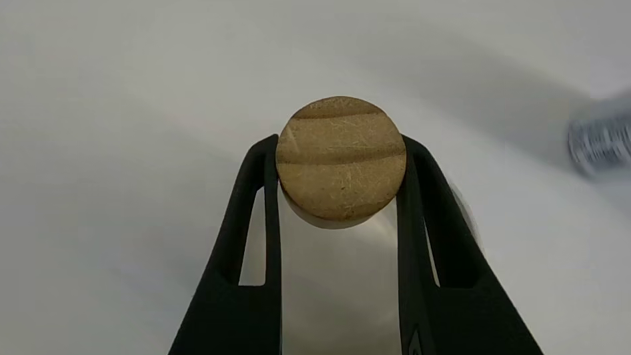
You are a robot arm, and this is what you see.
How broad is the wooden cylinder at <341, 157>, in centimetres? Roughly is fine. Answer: About 4 centimetres.
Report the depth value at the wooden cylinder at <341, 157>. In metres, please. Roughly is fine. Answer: About 0.12 metres.
